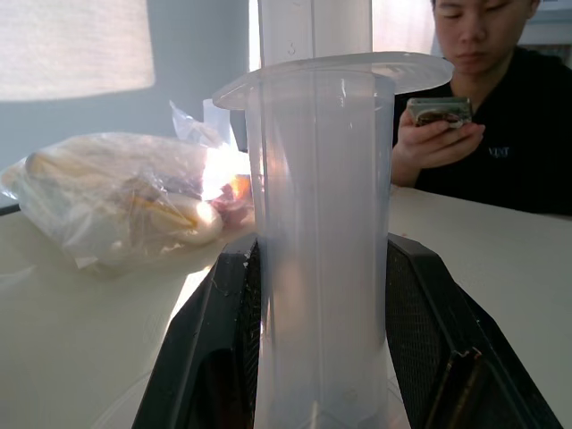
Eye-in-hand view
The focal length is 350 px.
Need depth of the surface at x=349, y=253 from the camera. Roughly 8.5 cm
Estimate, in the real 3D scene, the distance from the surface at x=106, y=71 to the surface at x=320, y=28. Roughly 76.6 cm
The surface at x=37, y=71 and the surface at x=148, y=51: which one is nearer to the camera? The surface at x=37, y=71
